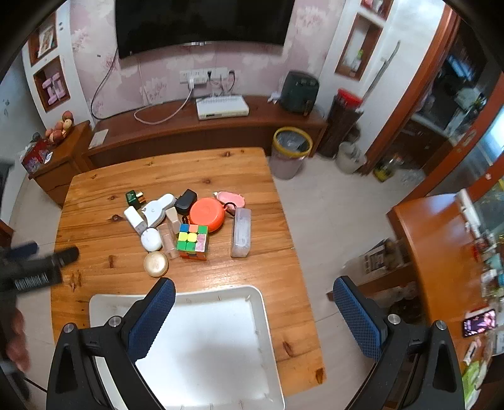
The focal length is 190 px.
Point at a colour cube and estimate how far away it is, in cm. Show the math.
Position in the image: (193, 237)
Endpoints: (177, 240), (208, 243)
Size in pixels = sqrt((208 - 177)**2 + (243 - 240)**2) = 31 px
Real size ~ 5.7 cm
Distance from the camera = focal length * real size / size in pixels = 190 * 5.7 / 31 = 34.9 cm
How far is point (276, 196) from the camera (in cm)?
47.7
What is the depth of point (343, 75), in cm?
106.5
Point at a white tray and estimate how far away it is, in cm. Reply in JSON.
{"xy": [210, 358], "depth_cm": 29.0}
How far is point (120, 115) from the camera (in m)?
0.998
